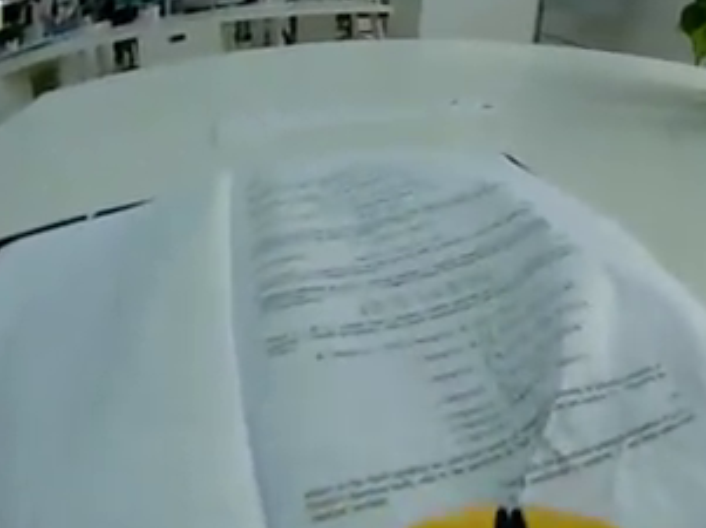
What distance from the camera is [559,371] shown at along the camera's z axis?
0.148 meters

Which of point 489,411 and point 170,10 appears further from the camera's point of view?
point 170,10

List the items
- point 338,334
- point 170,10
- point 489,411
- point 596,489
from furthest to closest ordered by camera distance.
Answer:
1. point 170,10
2. point 338,334
3. point 489,411
4. point 596,489

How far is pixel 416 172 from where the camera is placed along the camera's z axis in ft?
0.948

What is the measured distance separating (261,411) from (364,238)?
0.105 m

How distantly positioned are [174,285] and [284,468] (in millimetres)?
114

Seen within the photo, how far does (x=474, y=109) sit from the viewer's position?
46.8cm

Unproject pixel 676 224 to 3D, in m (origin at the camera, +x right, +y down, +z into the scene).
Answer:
(0.197, -0.027, 0.257)

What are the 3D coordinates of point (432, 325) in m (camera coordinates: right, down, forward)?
(0.028, 0.022, 0.175)

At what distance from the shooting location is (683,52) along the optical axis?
2.082m

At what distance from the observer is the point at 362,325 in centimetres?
17.9

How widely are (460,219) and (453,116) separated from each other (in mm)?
243

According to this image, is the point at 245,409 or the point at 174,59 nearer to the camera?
the point at 245,409

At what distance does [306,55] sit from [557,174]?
0.595 metres

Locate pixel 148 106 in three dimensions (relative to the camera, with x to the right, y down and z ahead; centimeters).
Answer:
(-26.7, -19.0, 56.2)

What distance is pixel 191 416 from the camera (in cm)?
15.1

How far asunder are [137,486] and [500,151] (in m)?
0.331

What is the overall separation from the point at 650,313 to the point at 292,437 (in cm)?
14.0

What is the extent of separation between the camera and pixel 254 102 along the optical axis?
0.524 meters

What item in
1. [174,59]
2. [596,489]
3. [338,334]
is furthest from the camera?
[174,59]

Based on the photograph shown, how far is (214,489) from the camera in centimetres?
12.7

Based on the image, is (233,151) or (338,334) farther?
(233,151)

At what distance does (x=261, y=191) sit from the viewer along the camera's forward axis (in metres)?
0.284
